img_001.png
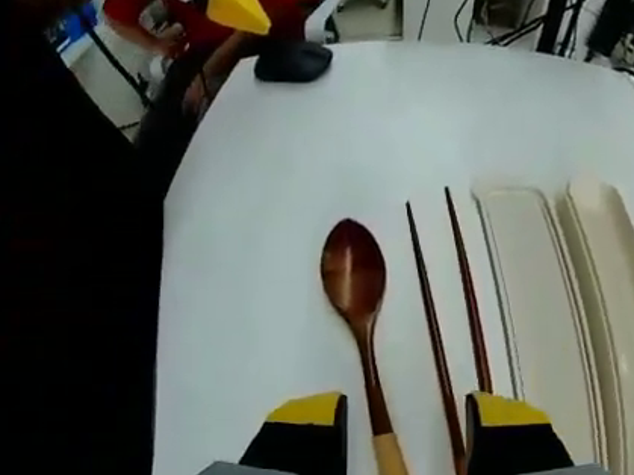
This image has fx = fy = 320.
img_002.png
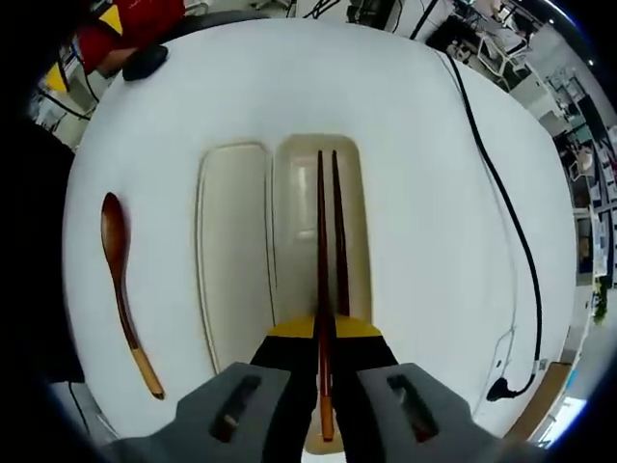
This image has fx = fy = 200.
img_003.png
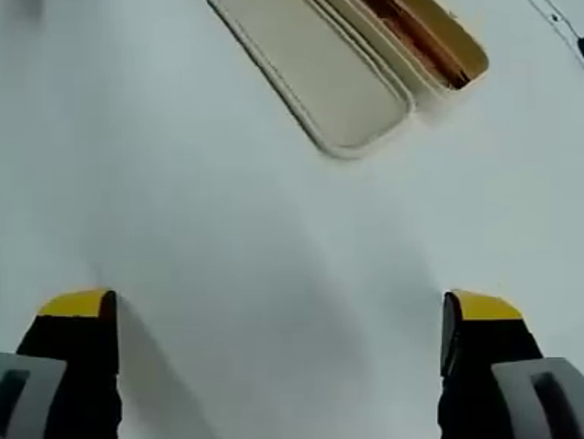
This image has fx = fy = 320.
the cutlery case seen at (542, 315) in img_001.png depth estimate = 157 mm
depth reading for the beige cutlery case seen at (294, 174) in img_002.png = 134 mm
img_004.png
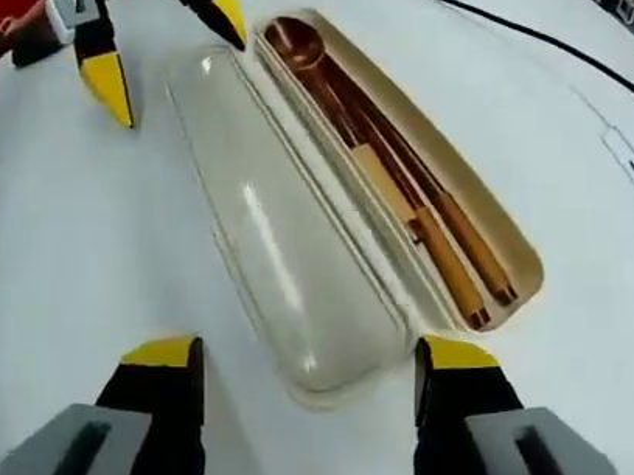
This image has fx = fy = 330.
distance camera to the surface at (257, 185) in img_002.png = 131 mm
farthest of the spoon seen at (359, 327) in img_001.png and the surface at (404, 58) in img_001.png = The surface at (404, 58) in img_001.png
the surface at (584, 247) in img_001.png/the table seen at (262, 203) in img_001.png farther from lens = The table seen at (262, 203) in img_001.png
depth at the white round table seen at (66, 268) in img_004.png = 136 mm
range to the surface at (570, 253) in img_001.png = 170 mm
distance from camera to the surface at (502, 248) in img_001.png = 186 mm
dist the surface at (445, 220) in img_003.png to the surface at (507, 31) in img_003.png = 173 mm
